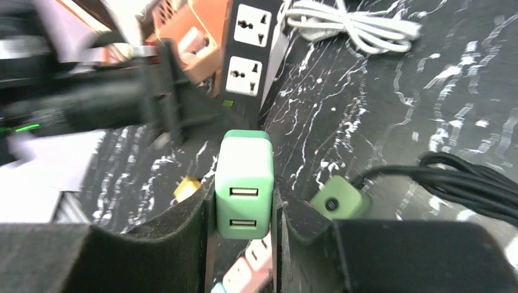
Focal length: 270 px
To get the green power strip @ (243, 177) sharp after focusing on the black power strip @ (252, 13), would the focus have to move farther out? No.
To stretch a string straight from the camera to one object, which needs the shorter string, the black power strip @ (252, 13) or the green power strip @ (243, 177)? The green power strip.
